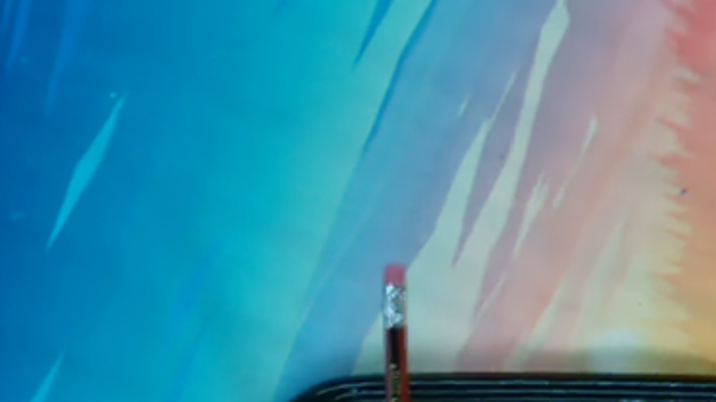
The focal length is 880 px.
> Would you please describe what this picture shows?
A pencil with a pink eraser points upward beside a dark, rounded edge at the bottom, against a colourful surface that shifts from blue to pink and orange.
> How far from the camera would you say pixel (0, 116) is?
34.8 cm
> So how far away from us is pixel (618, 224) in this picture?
33.5 cm
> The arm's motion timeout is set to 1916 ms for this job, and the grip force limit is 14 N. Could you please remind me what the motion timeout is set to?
The motion timeout is set to 1916 ms.
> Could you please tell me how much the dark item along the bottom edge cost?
Sorry, I can't tell from the photo.
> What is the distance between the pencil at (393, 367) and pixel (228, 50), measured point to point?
13.6 cm
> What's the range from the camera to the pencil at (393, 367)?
34.0 cm
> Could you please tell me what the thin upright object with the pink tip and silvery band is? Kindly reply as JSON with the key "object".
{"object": "pencil"}
